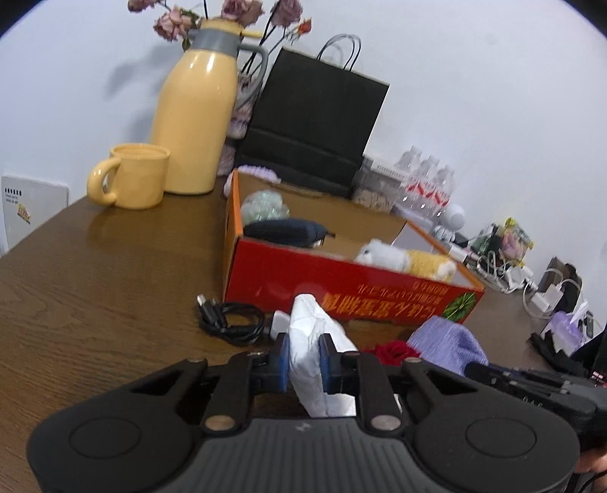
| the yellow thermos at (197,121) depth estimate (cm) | 37.3 |
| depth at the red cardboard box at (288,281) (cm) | 23.7 |
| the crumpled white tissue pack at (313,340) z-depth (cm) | 13.9 |
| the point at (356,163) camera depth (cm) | 57.6 |
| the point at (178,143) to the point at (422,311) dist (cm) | 42.2 |
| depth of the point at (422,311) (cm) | 30.5 |
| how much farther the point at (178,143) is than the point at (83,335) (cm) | 22.0 |
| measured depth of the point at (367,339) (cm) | 27.0 |
